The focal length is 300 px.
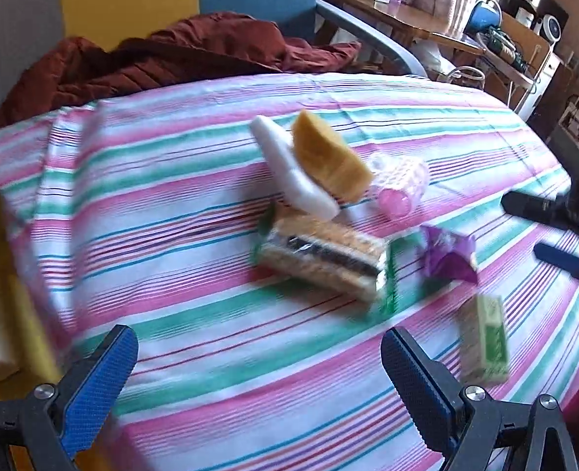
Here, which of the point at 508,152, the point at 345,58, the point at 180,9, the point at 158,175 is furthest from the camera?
the point at 180,9

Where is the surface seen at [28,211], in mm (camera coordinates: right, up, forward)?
(-240, 24, 201)

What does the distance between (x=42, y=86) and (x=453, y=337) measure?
0.630 meters

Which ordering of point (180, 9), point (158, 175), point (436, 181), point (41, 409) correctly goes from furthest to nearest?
point (180, 9) > point (436, 181) > point (158, 175) > point (41, 409)

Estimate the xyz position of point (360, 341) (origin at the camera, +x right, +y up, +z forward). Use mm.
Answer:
(50, -73, 198)

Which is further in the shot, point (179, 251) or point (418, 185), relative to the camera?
point (418, 185)

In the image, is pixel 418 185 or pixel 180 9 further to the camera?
pixel 180 9

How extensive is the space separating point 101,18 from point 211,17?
408 mm

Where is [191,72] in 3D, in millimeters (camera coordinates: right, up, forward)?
(-147, 255, 402)

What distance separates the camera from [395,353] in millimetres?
99

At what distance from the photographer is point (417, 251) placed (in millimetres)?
254

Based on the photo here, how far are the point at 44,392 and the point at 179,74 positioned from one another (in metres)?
0.466

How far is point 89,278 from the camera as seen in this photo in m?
0.186

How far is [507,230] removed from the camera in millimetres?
298

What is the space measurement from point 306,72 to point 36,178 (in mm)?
400

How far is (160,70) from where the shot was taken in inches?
15.31

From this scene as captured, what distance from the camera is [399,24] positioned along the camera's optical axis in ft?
2.409

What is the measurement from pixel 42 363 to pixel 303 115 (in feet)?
0.901

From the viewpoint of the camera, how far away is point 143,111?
30.0 cm

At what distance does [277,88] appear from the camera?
36.6 cm

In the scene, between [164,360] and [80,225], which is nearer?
[164,360]

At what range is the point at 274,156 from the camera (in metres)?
0.225

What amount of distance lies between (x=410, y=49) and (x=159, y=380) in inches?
48.13
